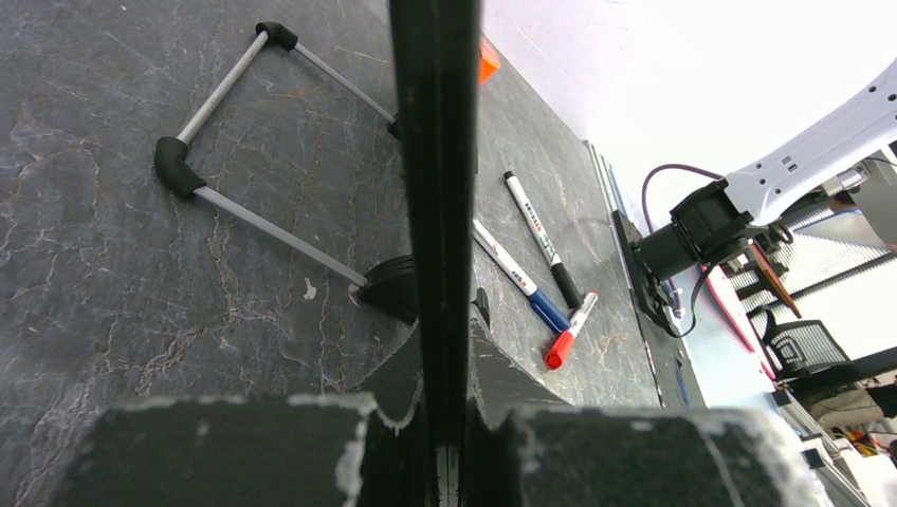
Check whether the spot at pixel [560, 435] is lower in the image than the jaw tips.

yes

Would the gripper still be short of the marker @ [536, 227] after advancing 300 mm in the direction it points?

no

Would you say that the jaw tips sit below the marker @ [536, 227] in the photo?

yes

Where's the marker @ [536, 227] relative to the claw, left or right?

right

